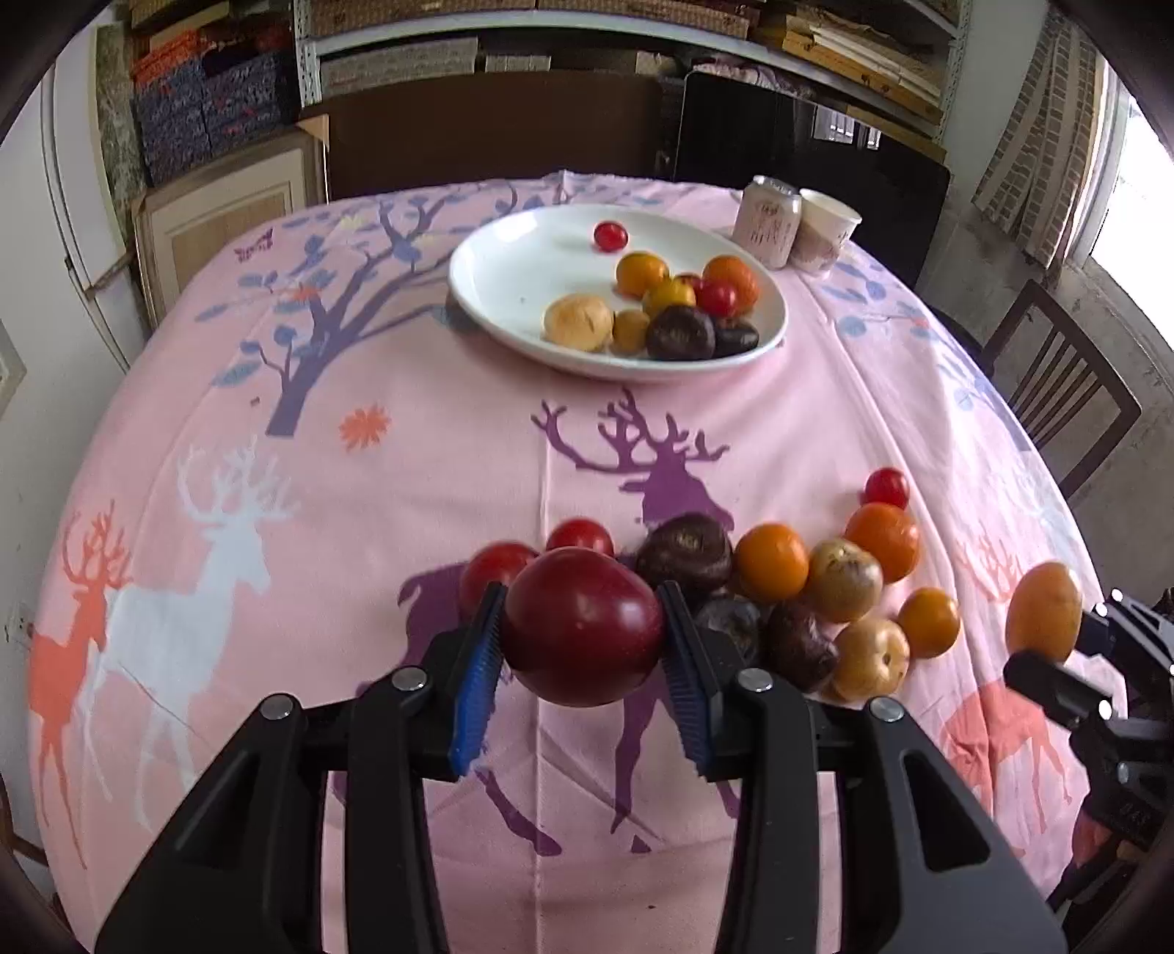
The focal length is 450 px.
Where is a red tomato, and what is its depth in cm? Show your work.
Location: (580, 531)
Opposite edges: (551, 533), (611, 538)
Size in pixels = sqrt((611 - 551)**2 + (538 - 533)**2) = 60 px
True size ~ 2.5 cm
Depth = focal length * true size / size in pixels = 450 * 2.5 / 60 = 18.8 cm
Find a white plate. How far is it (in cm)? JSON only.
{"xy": [523, 260], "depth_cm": 34.6}
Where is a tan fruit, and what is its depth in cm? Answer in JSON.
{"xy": [874, 647], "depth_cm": 15.5}
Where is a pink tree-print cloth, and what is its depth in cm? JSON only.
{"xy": [287, 488], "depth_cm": 21.2}
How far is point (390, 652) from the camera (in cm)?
17.3
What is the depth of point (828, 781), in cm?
13.1
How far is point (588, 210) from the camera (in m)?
0.38
